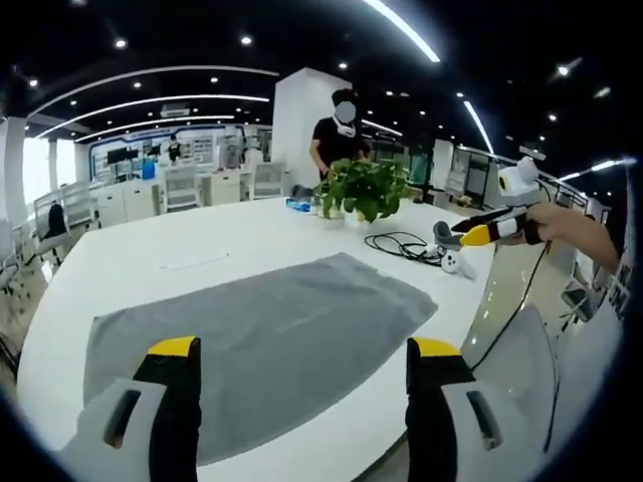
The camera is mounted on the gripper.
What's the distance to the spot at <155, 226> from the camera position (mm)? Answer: Approximately 751 millimeters.
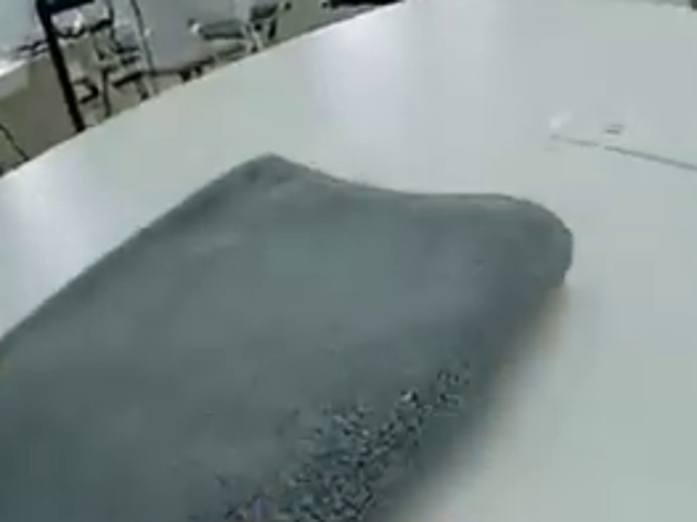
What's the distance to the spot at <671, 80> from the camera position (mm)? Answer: Approximately 401 millimeters.
